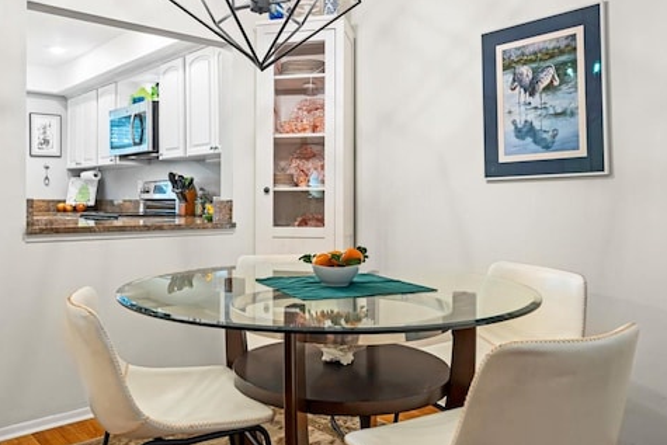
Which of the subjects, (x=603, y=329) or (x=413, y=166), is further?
(x=413, y=166)

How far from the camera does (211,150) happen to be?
3924 millimetres

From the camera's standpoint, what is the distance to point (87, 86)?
17.9 feet

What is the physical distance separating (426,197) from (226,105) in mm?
1264

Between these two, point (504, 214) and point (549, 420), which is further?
point (504, 214)

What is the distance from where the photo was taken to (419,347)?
238cm

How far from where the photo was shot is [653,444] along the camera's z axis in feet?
7.82

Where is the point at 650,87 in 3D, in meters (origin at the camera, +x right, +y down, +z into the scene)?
(1.22, -0.52, 2.31)

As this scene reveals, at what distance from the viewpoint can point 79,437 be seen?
2.52 m

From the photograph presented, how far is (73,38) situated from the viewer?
479 cm

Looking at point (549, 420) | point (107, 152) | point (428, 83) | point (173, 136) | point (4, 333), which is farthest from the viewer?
point (107, 152)

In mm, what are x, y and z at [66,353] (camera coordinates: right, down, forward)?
(-1260, 616, 2682)

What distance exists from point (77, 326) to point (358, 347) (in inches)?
38.9

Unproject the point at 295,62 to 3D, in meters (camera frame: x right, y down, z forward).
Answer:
(-0.22, -0.94, 3.33)

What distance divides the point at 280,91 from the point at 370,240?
102 centimetres

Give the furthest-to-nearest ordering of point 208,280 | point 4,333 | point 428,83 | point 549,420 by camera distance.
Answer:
point 428,83, point 4,333, point 208,280, point 549,420

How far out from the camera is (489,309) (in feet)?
5.05

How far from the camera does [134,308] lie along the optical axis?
1.50 m

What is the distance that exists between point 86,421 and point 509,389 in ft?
7.35

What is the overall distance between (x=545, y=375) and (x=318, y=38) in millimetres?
2552

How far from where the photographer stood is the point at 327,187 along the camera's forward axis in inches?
129

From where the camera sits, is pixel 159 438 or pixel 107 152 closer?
pixel 159 438

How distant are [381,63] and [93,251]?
188cm
